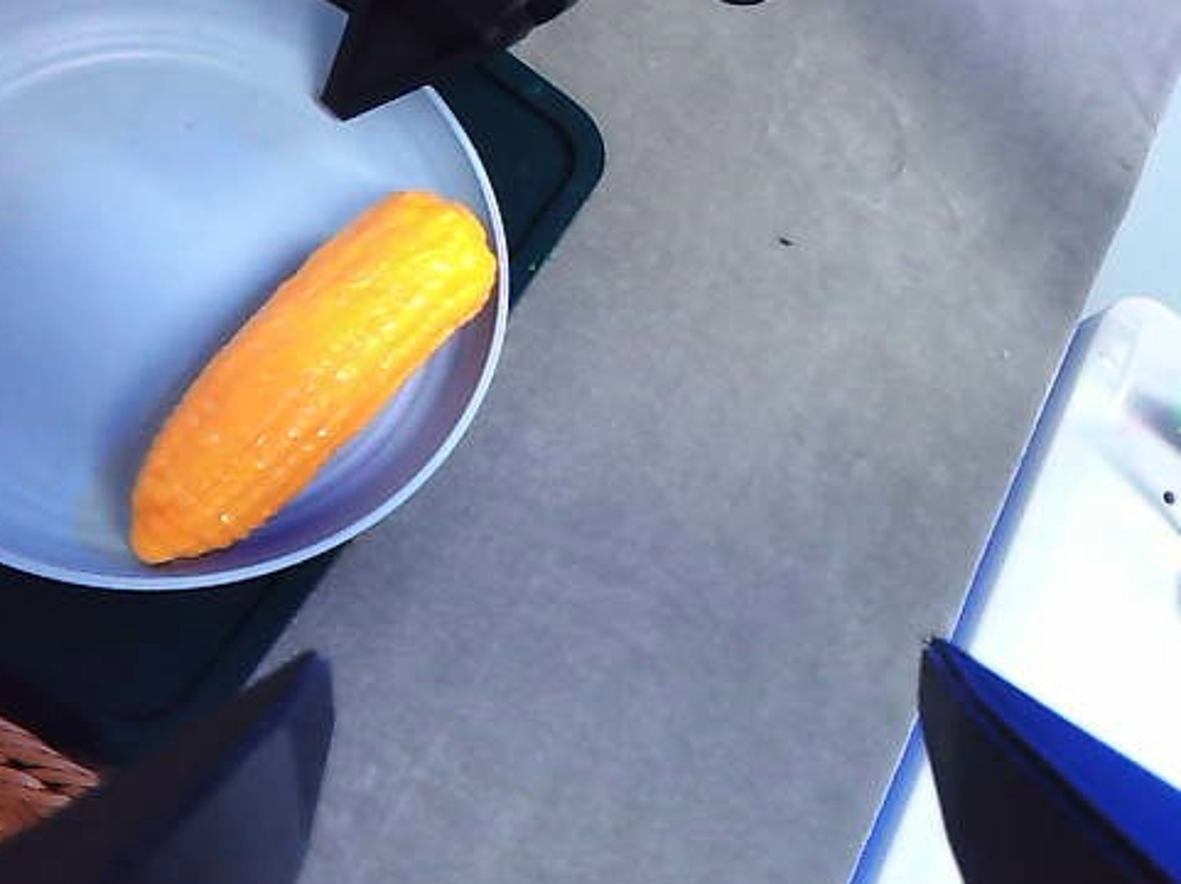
| the corn grasp width | 0.045 m |
| real length of the corn | 0.139 m |
| the black tray range from camera | 0.323 m |
